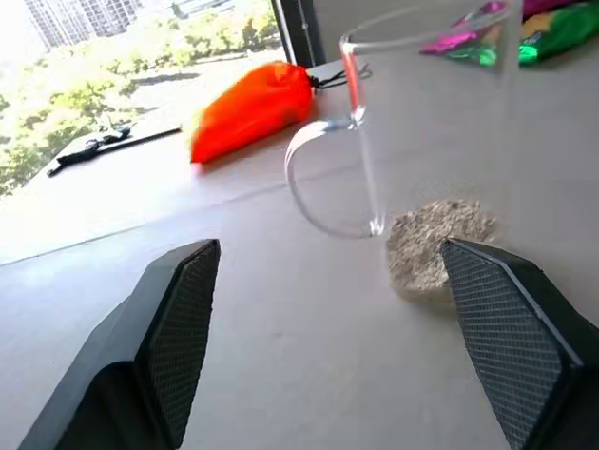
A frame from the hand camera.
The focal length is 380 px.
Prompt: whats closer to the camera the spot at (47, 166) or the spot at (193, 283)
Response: spot at (193, 283)

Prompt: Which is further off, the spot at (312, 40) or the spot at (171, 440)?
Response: spot at (312, 40)

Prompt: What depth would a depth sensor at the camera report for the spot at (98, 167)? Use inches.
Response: 20.1

